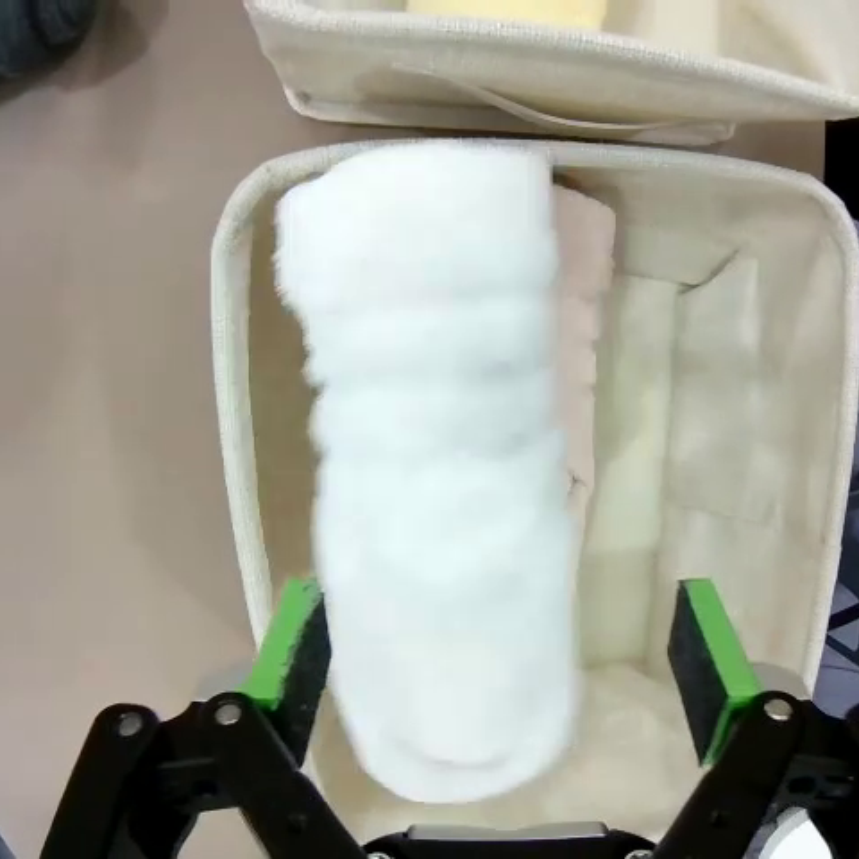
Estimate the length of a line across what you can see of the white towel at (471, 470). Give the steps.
True span ~ 6.9 cm
Edges: (318, 483), (564, 463)
Span in the image = sqrt((564 - 318)**2 + (483 - 463)**2) = 247 px
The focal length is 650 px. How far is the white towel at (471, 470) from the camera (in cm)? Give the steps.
Distance = focal length * true span / span in the image = 650 * 6.9 / 247 = 18.2 cm
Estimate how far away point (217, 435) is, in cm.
29.5
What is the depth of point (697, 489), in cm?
32.5
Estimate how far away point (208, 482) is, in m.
0.30
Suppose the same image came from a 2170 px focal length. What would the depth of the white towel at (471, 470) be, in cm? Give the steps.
Distance = focal length * true span / span in the image = 2170 * 6.9 / 247 = 60.6 cm
